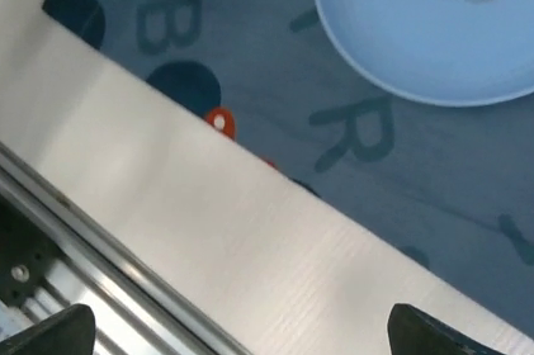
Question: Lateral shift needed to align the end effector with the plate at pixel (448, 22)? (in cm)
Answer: right 13.3 centimetres

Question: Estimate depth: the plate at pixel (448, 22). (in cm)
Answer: 32.4 centimetres

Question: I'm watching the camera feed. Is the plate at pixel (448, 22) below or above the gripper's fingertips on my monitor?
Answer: above

